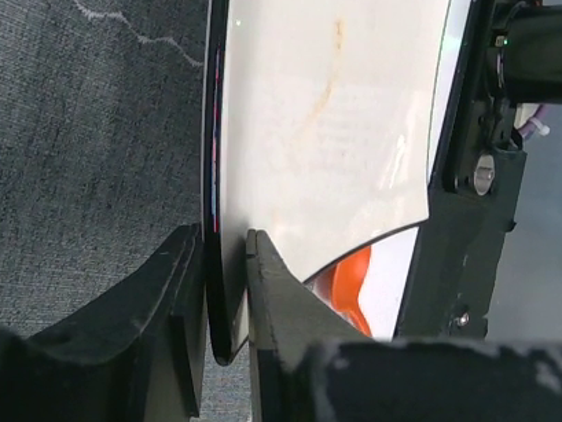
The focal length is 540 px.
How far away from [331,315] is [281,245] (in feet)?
0.327

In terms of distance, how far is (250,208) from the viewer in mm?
162

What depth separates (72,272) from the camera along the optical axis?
0.169 metres

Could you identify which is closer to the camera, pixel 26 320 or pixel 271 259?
pixel 271 259

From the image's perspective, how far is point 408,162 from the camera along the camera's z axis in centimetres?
27.3

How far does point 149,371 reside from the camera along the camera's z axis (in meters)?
0.066

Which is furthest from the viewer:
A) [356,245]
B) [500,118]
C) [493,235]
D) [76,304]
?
[493,235]

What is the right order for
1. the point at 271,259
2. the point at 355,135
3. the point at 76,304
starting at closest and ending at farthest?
the point at 271,259, the point at 76,304, the point at 355,135

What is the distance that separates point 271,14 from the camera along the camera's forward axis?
0.538ft

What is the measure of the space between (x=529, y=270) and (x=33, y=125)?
1.491 feet

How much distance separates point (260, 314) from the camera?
8.8cm

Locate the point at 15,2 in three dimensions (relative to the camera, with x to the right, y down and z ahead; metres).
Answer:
(-0.073, -0.058, 0.140)

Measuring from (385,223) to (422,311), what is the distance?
10.9 centimetres

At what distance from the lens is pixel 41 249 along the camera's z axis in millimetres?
160

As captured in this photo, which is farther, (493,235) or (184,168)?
(493,235)

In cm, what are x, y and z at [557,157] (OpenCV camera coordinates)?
(24.5, -4.8, 49.2)

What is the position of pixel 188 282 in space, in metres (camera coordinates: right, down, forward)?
(-0.018, 0.014, 0.104)

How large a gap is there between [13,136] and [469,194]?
0.957 feet

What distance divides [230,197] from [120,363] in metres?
0.096

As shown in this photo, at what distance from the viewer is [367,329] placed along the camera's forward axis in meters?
0.302

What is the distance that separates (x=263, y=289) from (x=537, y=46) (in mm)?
296

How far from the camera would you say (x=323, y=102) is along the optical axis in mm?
197

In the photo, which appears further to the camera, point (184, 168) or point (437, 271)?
point (437, 271)
